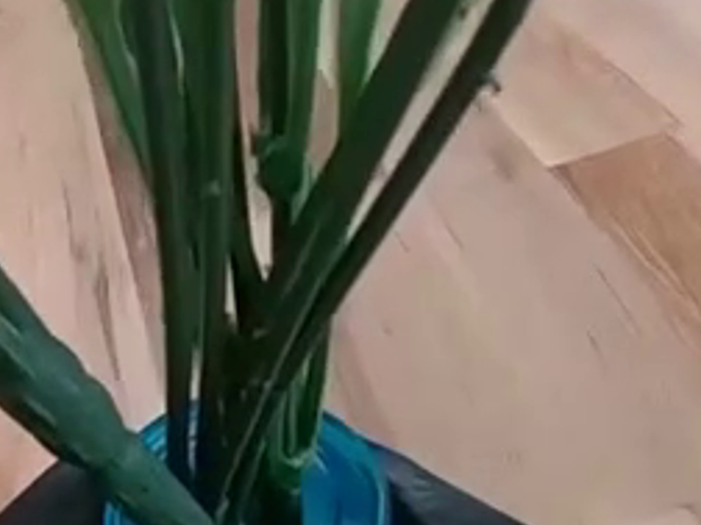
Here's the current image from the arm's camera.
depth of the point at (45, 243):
296 mm
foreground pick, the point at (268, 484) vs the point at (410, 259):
The point at (268, 484)
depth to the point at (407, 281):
267 mm
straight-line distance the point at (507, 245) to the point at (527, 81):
85 mm
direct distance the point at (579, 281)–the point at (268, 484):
183 mm
